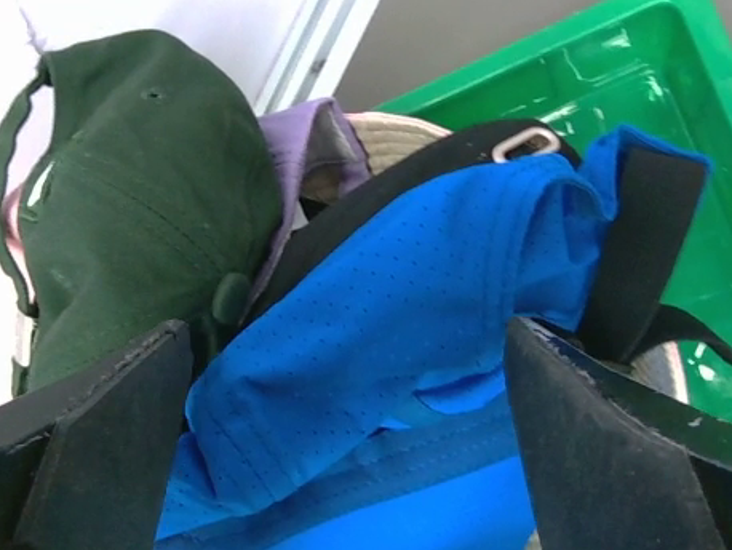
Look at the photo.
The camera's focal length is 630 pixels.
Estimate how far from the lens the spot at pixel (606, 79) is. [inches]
Roughly 11.1 in.
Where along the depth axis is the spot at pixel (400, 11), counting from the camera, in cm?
Roughly 35.2 cm.
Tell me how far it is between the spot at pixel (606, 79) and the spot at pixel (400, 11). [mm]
Roughly 129 mm.
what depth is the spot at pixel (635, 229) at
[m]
Roughly 0.171 m.
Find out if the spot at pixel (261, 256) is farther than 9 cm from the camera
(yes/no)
Yes.
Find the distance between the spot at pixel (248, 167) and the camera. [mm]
Roughly 201 mm.
